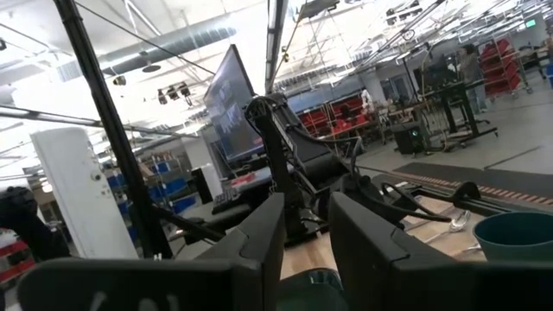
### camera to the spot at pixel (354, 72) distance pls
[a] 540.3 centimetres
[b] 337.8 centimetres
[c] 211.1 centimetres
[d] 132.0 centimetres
a

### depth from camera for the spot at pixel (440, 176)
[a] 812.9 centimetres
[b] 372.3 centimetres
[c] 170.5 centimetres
b

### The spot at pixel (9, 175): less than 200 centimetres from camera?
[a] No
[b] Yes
a

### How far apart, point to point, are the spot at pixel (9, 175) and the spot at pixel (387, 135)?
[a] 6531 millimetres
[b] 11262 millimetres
a

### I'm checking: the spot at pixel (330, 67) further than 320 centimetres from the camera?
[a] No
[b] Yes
b

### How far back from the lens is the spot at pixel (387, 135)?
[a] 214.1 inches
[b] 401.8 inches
a

